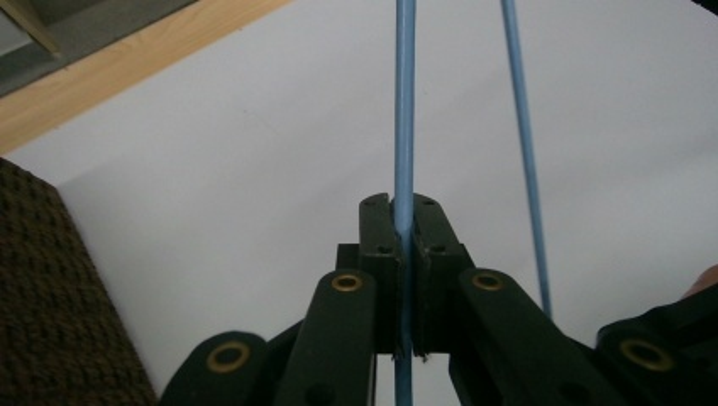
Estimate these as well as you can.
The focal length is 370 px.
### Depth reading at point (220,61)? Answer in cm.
36.6 cm

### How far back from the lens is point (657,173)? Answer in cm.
30.4 cm

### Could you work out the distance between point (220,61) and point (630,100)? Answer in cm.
39.3 cm

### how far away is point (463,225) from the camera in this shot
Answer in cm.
29.2 cm

